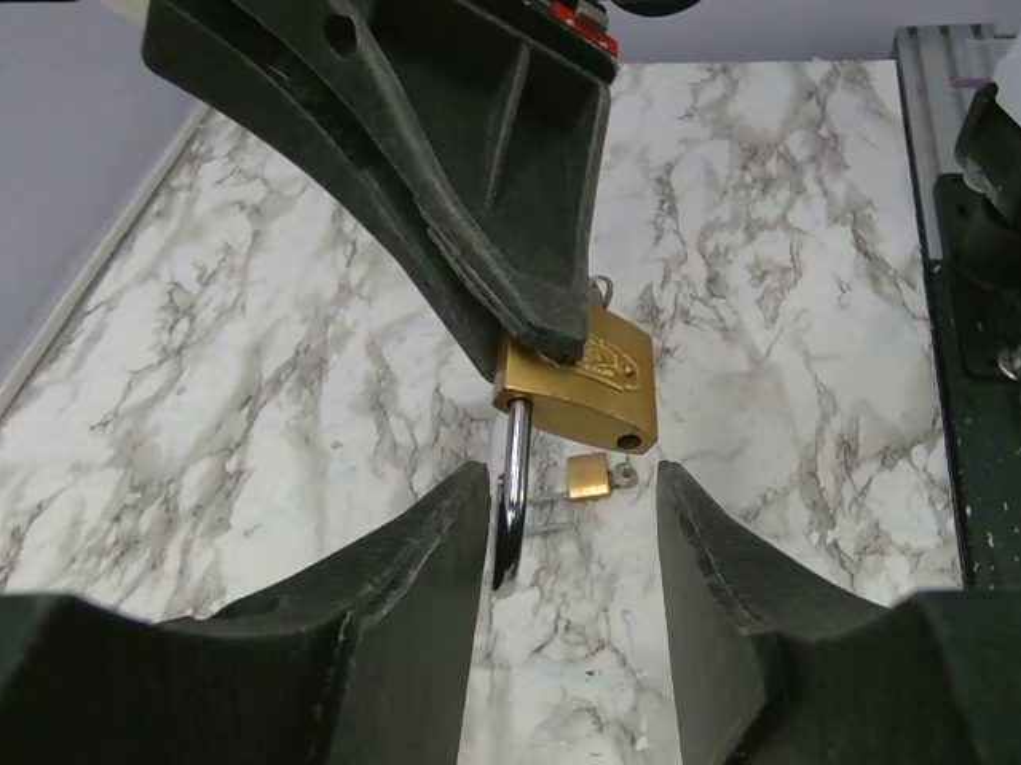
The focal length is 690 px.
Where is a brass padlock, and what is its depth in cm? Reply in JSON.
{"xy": [591, 399], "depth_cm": 14.5}
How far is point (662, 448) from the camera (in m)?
0.467
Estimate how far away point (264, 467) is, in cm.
49.3
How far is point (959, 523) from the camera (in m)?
0.424
